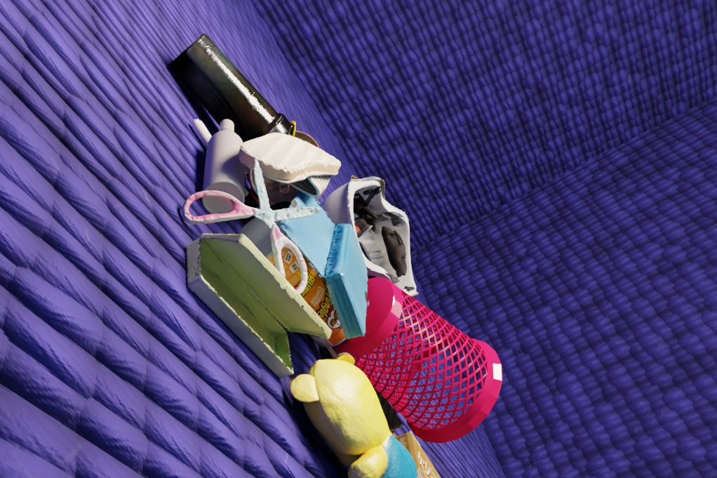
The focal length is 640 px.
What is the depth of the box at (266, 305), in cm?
69.9
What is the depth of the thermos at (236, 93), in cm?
100.1
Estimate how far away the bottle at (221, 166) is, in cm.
86.0
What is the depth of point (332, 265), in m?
0.847
